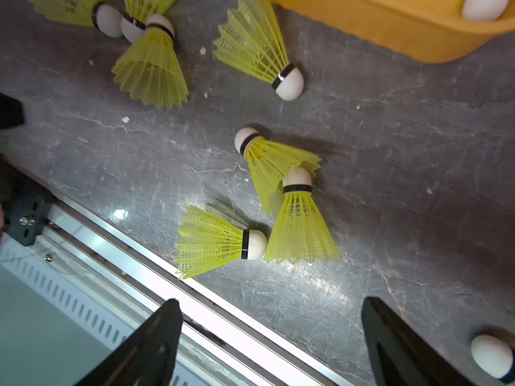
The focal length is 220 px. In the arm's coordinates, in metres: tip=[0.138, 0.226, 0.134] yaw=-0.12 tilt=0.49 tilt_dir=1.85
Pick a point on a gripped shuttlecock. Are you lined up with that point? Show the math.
Gripped shuttlecock: at (250, 43)
Where the gripper would land: (298, 241)
Offset right in the image: about -0.035 m
Offset up in the image: about 0.160 m
Image right, in the arm's axes = (cos(yaw), sin(yaw)) = (cos(-0.12), sin(-0.12)) = (0.993, -0.120)
Image up, in the arm's axes = (-sin(yaw), cos(yaw)) = (0.120, 0.993)
Move = offset right * image right + offset up * image up = -0.035 * (0.993, -0.120) + 0.160 * (0.120, 0.993) = (-0.016, 0.163) m
Goal = tip + move = (0.138, 0.226) + (-0.016, 0.163) = (0.122, 0.389) m
Length of the move = sqrt((-0.016)^2 + 0.163^2) = 0.164 m
Lined up (within 0.02 m)? 0.164 >= 0.02, so no
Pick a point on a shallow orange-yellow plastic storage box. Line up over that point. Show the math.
Shallow orange-yellow plastic storage box: at (421, 28)
Where the gripper would land: (298, 241)
Offset right in the image: about 0.087 m
Offset up in the image: about 0.152 m
Image right, in the arm's axes = (cos(yaw), sin(yaw)) = (cos(-0.12), sin(-0.12)) = (0.993, -0.120)
Image up, in the arm's axes = (-sin(yaw), cos(yaw)) = (0.120, 0.993)
Move = offset right * image right + offset up * image up = 0.087 * (0.993, -0.120) + 0.152 * (0.120, 0.993) = (0.105, 0.140) m
Goal = tip + move = (0.138, 0.226) + (0.105, 0.140) = (0.243, 0.366) m
Length of the move = sqrt(0.105^2 + 0.140^2) = 0.175 m
Already lined up (within 0.02 m)? 0.175 >= 0.02, so no
